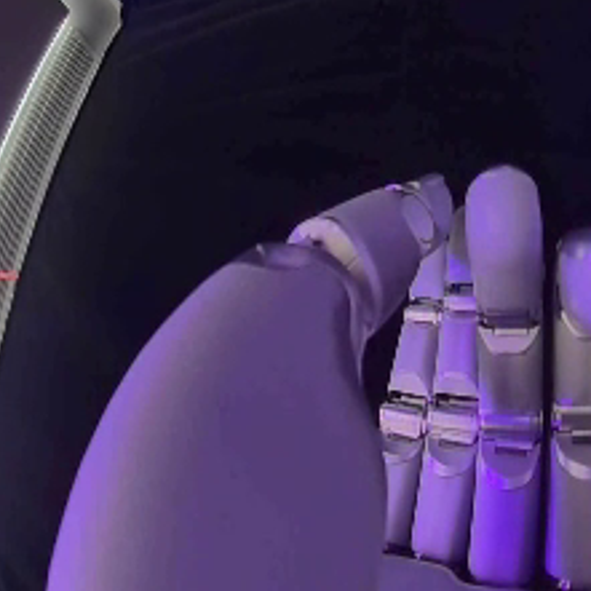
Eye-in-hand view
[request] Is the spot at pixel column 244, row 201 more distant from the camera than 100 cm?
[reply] No.
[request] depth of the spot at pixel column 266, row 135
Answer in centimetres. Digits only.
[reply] 84.0
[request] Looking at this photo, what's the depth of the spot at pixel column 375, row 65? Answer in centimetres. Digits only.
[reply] 78.8
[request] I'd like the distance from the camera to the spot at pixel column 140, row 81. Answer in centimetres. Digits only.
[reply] 119.0
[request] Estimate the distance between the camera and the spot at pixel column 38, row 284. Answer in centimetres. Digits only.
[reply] 103.1
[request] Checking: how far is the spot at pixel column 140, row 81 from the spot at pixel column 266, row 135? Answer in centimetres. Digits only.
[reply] 69.0
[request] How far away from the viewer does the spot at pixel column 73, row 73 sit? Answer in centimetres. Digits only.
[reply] 133.0
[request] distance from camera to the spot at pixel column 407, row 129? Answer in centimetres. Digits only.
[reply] 70.0
